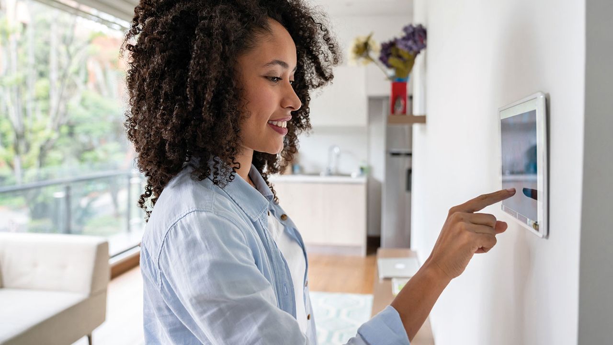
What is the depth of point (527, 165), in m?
0.70
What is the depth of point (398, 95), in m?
2.93
